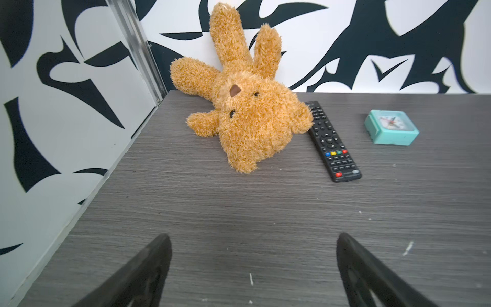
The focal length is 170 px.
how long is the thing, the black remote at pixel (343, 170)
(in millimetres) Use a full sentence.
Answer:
Judging from the image, the black remote at pixel (343, 170) is about 173 mm long.
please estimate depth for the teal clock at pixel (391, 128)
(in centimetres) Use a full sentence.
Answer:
The camera is separated from the teal clock at pixel (391, 128) by 29.9 cm.
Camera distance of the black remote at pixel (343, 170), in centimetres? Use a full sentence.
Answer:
The distance from the camera to the black remote at pixel (343, 170) is 26.5 cm.
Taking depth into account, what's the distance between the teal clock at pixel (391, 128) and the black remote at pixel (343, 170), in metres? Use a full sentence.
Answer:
The black remote at pixel (343, 170) lies at a distance from the teal clock at pixel (391, 128) of about 0.124 m.
